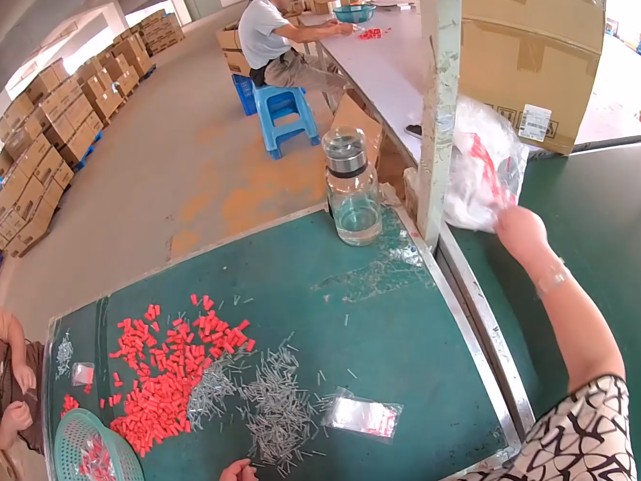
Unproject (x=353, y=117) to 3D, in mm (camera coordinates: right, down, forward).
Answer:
(122, -485, 1083)

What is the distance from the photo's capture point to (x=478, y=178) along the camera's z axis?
43.9 cm

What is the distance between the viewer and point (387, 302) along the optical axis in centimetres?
48.2

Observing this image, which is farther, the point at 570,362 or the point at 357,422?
the point at 357,422

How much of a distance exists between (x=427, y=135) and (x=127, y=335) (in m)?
0.719

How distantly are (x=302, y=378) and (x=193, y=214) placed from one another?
1.812 metres

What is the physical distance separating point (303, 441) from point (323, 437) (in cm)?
3.2

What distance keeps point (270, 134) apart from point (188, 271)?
148.2cm

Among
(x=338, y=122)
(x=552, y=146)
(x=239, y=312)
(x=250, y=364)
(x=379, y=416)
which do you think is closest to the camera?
(x=379, y=416)

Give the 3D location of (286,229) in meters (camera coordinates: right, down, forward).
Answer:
(-0.073, -0.024, 0.630)

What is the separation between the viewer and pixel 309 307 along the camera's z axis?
0.506 m

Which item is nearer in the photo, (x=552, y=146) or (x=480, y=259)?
(x=480, y=259)

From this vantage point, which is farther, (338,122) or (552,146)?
(338,122)

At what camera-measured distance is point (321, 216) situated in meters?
0.633

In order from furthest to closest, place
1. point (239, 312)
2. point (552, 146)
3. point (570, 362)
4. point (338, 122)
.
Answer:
point (338, 122) > point (552, 146) > point (239, 312) > point (570, 362)

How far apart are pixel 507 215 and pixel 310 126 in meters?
1.706

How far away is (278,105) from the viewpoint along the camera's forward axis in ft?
6.251

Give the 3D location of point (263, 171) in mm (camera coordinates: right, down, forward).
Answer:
(-404, -491, 2029)

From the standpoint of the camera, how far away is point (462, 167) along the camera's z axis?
0.455m

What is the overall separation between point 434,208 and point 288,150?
170.7cm

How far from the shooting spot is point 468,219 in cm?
46.9

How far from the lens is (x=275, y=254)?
1.956ft

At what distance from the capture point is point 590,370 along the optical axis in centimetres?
21.9
